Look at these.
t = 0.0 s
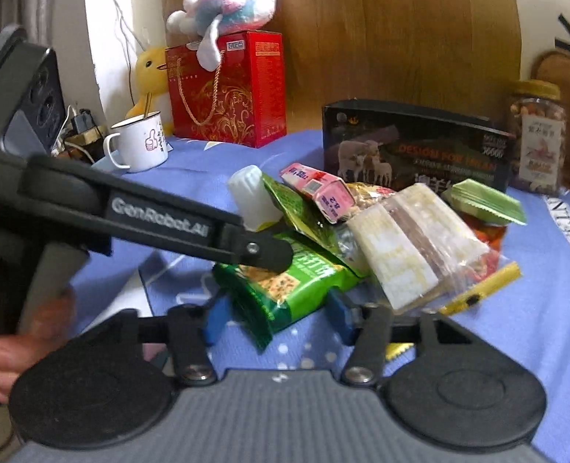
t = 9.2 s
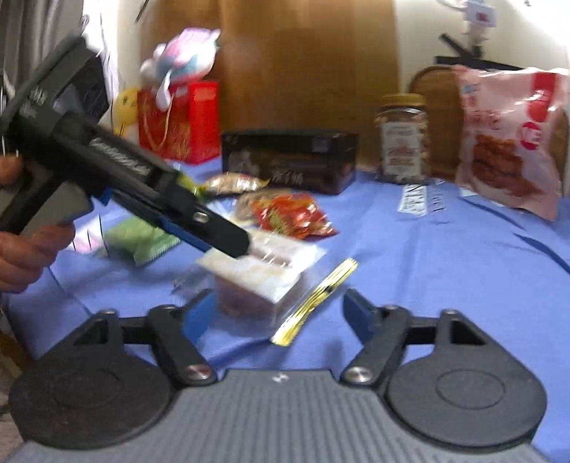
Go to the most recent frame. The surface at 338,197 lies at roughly 36.9 cm from the camera.
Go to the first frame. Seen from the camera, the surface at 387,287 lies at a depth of 13.5 cm.
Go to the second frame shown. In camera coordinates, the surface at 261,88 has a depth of 57.2 cm.
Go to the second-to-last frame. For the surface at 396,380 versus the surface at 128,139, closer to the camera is the surface at 396,380.
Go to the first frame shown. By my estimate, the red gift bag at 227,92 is 40.2 cm from the camera.
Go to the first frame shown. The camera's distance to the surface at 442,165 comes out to 22.8 cm.
